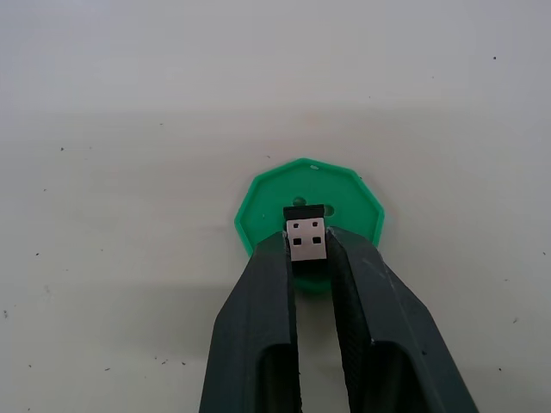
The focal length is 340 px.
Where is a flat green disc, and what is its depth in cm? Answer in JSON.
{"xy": [257, 216], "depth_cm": 11.5}
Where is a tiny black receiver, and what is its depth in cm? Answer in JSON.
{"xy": [306, 235], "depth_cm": 10.1}
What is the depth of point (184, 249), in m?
0.117
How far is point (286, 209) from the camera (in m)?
0.107
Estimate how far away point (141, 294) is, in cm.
10.9
